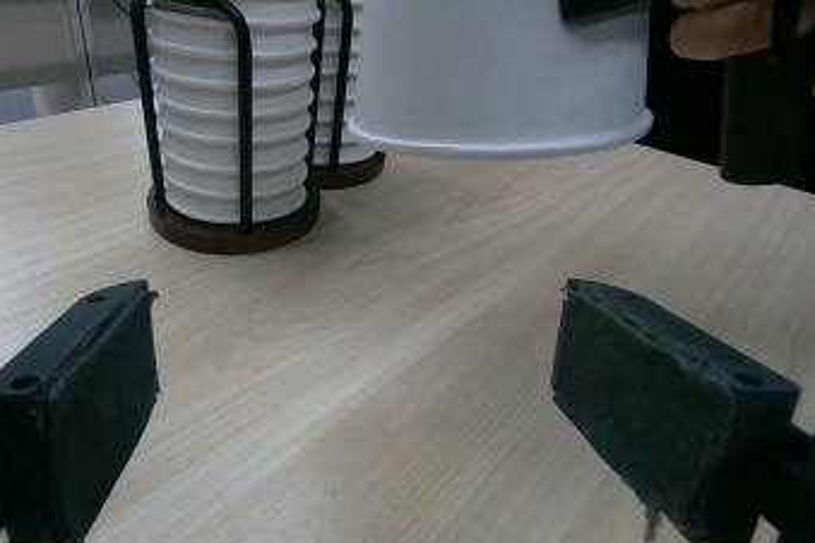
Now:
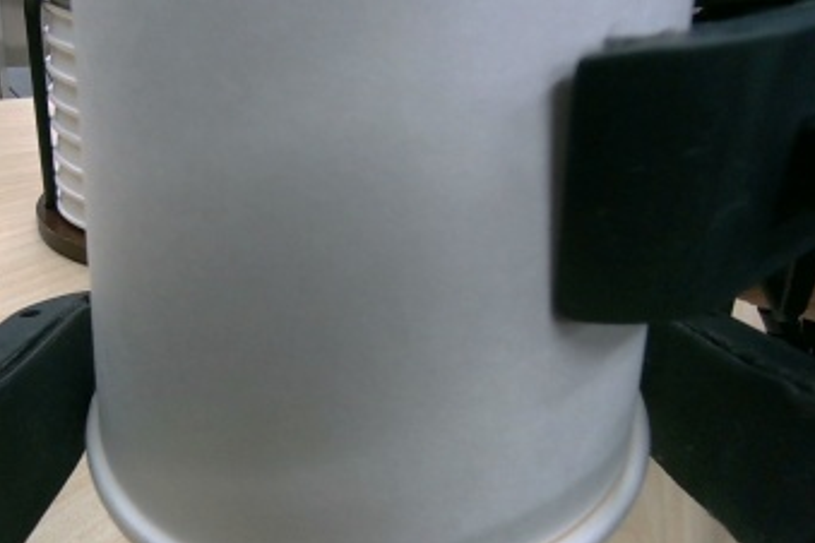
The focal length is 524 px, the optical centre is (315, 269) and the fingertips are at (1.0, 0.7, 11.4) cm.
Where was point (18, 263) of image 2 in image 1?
[136, 252]
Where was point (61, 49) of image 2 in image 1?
[164, 49]
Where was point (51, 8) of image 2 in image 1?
[154, 12]
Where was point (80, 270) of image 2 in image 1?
[190, 255]
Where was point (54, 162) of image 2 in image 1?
[160, 156]
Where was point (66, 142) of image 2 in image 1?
[172, 137]
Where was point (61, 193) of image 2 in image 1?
[168, 185]
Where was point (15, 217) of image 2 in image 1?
[130, 210]
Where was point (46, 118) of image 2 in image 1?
[153, 116]
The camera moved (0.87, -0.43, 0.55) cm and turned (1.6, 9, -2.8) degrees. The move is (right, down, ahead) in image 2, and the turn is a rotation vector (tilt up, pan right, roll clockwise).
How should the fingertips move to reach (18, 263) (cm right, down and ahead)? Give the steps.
In image 1: (136, 252)
Lens distortion: small, but the shift is too small to rely on once the turn is undone
Depth: about 26.1 cm
Right of the camera = (x - centre x) * depth / focal length = (18 - 315) * 26.1 / 524 = -14.8 cm
Down from the camera = (y - centre y) * depth / focal length = (263 - 269) * 26.1 / 524 = -0.3 cm
From the fingertips = (right, down, depth) - fingertips = (-14.8, -0.3, 26.1) - (1.0, 0.7, 11.4) = (-15.8, -1.0, 14.7) cm
Between the fingers? no
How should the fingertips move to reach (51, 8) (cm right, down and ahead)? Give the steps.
In image 1: (154, 12)
Lens distortion: small, but the shift is too small to rely on once the turn is undone
Depth: about 22.6 cm
Right of the camera: about -11.5 cm
Down from the camera: about -11.4 cm
From the fingertips = (right, down, depth) - fingertips = (-11.5, -11.4, 22.6) - (1.0, 0.7, 11.4) = (-12.5, -12.1, 11.2) cm
Between the fingers? no
